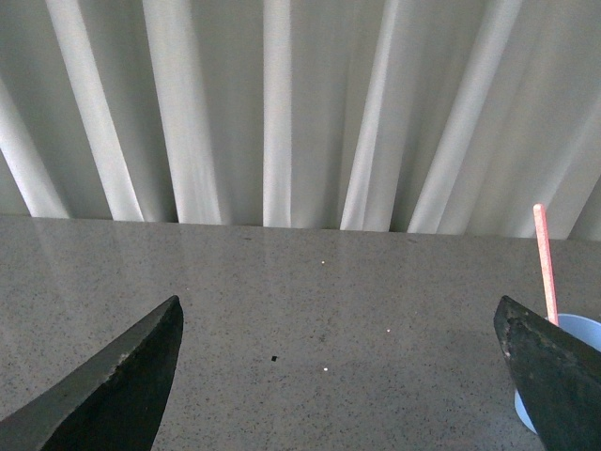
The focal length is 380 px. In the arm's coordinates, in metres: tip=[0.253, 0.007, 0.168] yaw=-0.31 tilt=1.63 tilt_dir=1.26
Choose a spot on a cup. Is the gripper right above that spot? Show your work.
Cup: at (583, 328)
Going straight down, the gripper lands: below the picture
Offset right in the picture ≈ 0.251 m
Offset up in the picture ≈ 0.178 m
Picture right, in the arm's axes = (cos(yaw), sin(yaw)) = (cos(-0.31), sin(-0.31)) = (0.952, -0.305)
Picture up, in the arm's axes = (-sin(yaw), cos(yaw)) = (0.305, 0.952)
Move = offset right × picture right + offset up × picture up = 0.251 × (0.952, -0.305) + 0.178 × (0.305, 0.952) = (0.293, 0.093) m
Target = tip + move = (0.253, 0.007) + (0.293, 0.093) = (0.546, 0.100) m
Length of the move = √(0.293² + 0.093²) = 0.307 m
Lined up (within 0.02 m)? 0.307 ≥ 0.02, so no
